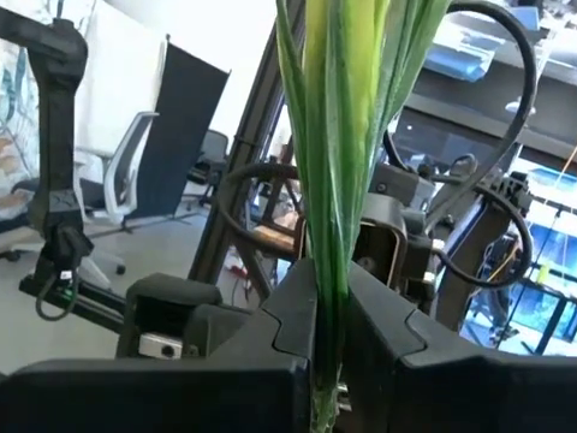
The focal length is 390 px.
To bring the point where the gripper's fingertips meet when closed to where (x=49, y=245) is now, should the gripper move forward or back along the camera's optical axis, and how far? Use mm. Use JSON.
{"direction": "forward", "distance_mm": 520}

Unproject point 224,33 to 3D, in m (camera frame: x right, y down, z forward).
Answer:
(-0.581, -1.661, 3.515)

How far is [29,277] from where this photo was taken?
63.7cm

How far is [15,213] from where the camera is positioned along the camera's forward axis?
2469 mm

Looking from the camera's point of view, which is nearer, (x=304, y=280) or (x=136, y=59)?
(x=304, y=280)

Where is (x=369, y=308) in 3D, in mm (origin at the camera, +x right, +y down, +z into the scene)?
(16, 18, 75)

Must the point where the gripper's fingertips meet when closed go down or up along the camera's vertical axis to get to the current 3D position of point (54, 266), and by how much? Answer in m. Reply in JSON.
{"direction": "down", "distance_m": 0.064}

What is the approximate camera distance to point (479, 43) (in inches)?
146.14

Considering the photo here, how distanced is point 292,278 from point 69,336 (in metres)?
2.13

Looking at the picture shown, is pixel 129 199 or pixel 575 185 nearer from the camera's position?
pixel 129 199

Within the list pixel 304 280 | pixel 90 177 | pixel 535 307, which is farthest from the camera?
pixel 535 307

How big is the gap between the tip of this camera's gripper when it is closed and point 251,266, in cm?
46.3

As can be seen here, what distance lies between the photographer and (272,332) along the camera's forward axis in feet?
0.21

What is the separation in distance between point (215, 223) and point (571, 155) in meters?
4.37

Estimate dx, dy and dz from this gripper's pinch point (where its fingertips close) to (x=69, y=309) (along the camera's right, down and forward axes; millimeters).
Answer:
(-369, 134, 529)

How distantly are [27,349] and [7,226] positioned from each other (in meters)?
1.26

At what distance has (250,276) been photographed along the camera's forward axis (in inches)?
22.25

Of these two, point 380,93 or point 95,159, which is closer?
point 380,93

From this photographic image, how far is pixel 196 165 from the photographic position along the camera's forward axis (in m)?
3.36

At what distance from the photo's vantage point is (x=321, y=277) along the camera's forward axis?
0.09 m

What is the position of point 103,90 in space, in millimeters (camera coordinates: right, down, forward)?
(-1308, -891, 2766)

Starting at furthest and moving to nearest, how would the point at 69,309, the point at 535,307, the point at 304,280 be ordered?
the point at 535,307 > the point at 69,309 > the point at 304,280

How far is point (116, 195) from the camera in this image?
2271mm

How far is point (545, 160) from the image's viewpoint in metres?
3.83

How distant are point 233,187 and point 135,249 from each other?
2.73 m

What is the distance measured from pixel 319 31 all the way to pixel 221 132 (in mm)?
3743

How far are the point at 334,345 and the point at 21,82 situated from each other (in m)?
2.70
